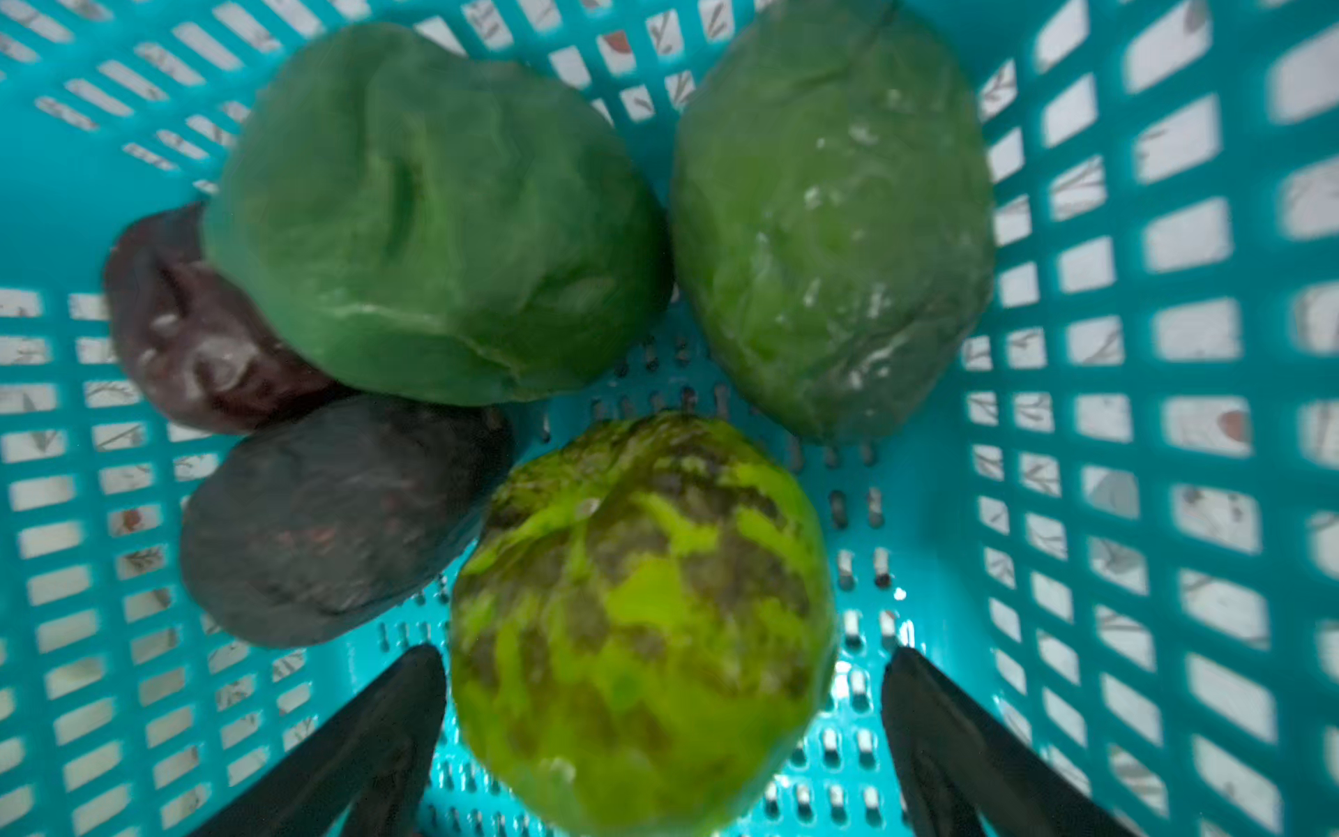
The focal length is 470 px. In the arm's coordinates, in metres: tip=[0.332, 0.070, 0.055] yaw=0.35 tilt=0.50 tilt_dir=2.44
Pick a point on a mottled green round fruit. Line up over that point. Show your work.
Mottled green round fruit: at (637, 624)
Where the gripper would land: (666, 680)
Error right in the image ≈ 0.002 m
Error up in the image ≈ 0.023 m
Image right, in the arm's axes = (cos(yaw), sin(yaw)) = (cos(0.35), sin(0.35)) = (0.939, 0.343)
Image up, in the arm's axes = (-sin(yaw), cos(yaw)) = (-0.343, 0.939)
Move = error right * image right + error up * image up = 0.002 * (0.939, 0.343) + 0.023 * (-0.343, 0.939) = (-0.006, 0.022) m
New position = tip + move = (0.332, 0.070) + (-0.006, 0.022) = (0.326, 0.092) m
Length of the move = sqrt((-0.006)^2 + 0.022^2) = 0.023 m
Lined up before moving (within 0.02 m)? 0.023 >= 0.02, so no
